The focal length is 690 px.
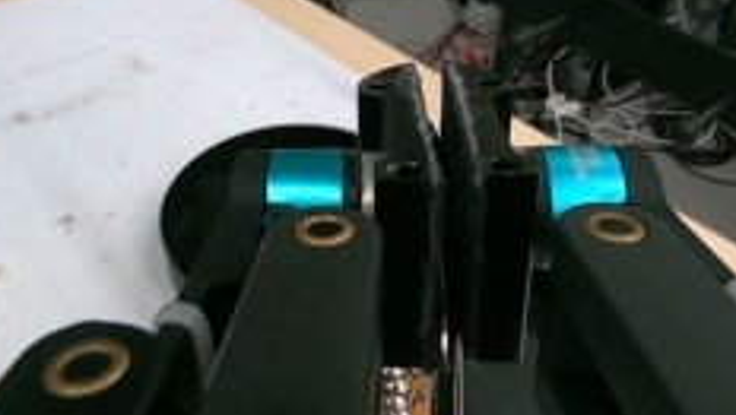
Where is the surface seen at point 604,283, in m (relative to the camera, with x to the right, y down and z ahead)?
(0.022, 0.007, 0.066)

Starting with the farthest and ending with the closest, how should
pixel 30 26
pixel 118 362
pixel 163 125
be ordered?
pixel 30 26 > pixel 163 125 > pixel 118 362

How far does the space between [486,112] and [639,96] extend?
69.38 inches

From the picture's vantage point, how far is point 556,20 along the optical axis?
0.840ft

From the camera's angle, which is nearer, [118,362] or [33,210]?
[118,362]

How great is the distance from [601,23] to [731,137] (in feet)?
5.10

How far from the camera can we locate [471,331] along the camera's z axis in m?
0.09

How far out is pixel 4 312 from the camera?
0.37 metres

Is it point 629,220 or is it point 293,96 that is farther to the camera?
point 293,96

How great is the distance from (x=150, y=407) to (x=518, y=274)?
0.05 m

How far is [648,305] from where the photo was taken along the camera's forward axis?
0.06 meters

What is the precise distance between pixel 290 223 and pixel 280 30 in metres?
0.56

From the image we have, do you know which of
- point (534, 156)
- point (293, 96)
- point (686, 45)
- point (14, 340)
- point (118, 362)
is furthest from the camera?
point (293, 96)

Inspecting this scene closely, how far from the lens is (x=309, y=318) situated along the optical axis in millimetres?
62

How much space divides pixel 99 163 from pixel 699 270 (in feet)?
1.47

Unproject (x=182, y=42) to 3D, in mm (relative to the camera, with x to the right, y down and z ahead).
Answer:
(-157, -141, 579)

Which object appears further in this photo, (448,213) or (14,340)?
(14,340)

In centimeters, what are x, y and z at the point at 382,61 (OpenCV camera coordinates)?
(1.3, -12.7, 59.0)

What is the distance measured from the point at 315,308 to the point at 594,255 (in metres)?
0.03

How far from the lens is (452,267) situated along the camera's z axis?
9.5 centimetres

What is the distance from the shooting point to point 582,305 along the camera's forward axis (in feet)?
0.23

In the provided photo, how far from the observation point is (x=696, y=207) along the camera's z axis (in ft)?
4.79

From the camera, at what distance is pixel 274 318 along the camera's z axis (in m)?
0.06
